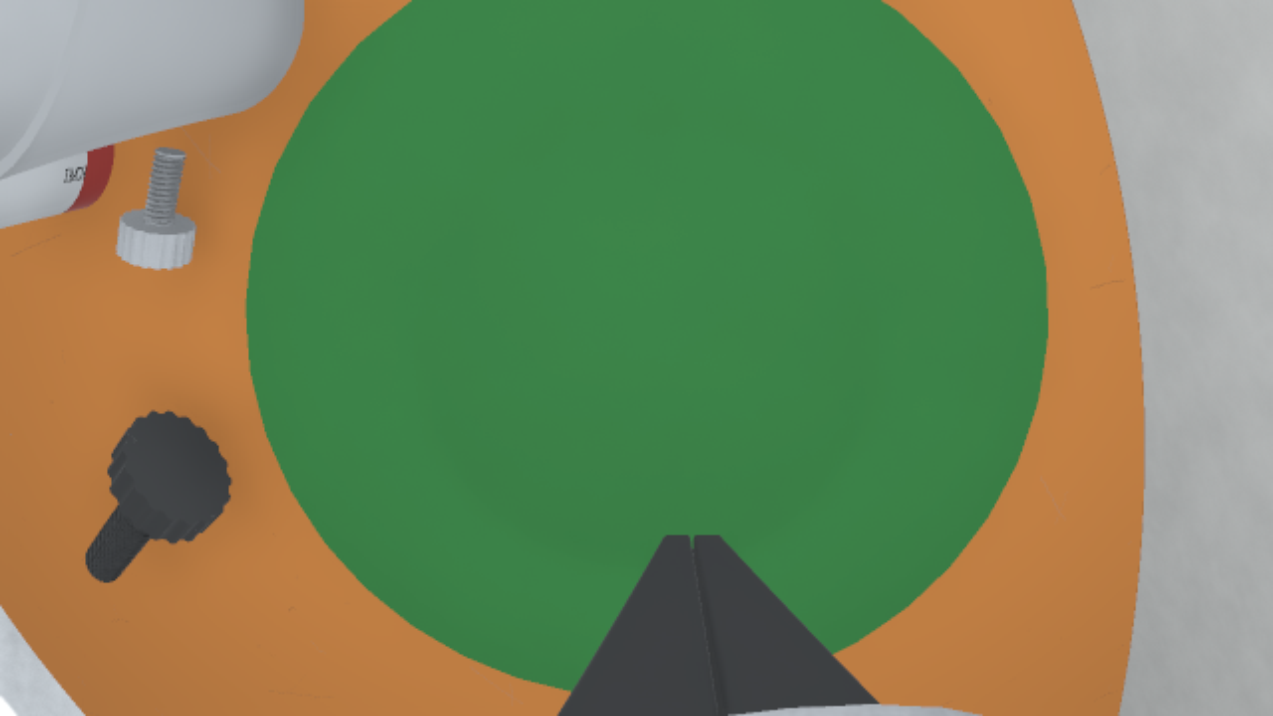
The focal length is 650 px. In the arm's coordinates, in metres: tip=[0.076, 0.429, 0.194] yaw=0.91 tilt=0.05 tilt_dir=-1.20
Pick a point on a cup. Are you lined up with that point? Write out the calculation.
Cup: at (132, 68)
Where the gripper would land: (672, 366)
Error right in the picture ≈ -0.115 m
Error up in the picture ≈ 0.092 m
Picture right, in the arm's axes = (cos(yaw), sin(yaw)) = (cos(0.91), sin(0.91)) = (0.614, 0.790)
Picture up, in the arm's axes = (-sin(yaw), cos(yaw)) = (-0.790, 0.614)
Move = error right · picture right + error up · picture up = -0.115 · (0.614, 0.790) + 0.092 · (-0.790, 0.614) = (-0.143, -0.034) m
Goal = tip + move = (0.076, 0.429) + (-0.143, -0.034) = (-0.067, 0.395) m
Length of the move = √((-0.143)² + (-0.034)²) = 0.147 m
Lined up (within 0.02 m)? 0.147 ≥ 0.02, so no
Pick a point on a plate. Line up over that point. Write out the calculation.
Plate: at (643, 313)
Where the gripper would land: (672, 366)
Error right in the picture ≈ -0.009 m
Error up in the picture ≈ 0.016 m
Picture right, in the arm's axes = (cos(yaw), sin(yaw)) = (cos(0.91), sin(0.91)) = (0.614, 0.790)
Picture up, in the arm's axes = (-sin(yaw), cos(yaw)) = (-0.790, 0.614)
Move = error right · picture right + error up · picture up = -0.009 · (0.614, 0.790) + 0.016 · (-0.790, 0.614) = (-0.018, 0.003) m
Goal = tip + move = (0.076, 0.429) + (-0.018, 0.003) = (0.058, 0.432) m
Length of the move = √((-0.018)² + 0.003²) = 0.018 m
Lined up before moving (within 0.02 m)? 0.018 < 0.02, so yes
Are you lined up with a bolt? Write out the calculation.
Bolt: at (158, 225)
Where the gripper would land: (672, 366)
Error right in the picture ≈ -0.169 m
Error up in the picture ≈ 0.052 m
Picture right, in the arm's axes = (cos(yaw), sin(yaw)) = (cos(0.91), sin(0.91)) = (0.614, 0.790)
Picture up, in the arm's axes = (-sin(yaw), cos(yaw)) = (-0.790, 0.614)
Move = error right · picture right + error up · picture up = -0.169 · (0.614, 0.790) + 0.052 · (-0.790, 0.614) = (-0.145, -0.102) m
Goal = tip + move = (0.076, 0.429) + (-0.145, -0.102) = (-0.069, 0.327) m
Length of the move = √((-0.145)² + (-0.102)²) = 0.177 m
Lined up (within 0.02 m)? 0.177 ≥ 0.02, so no
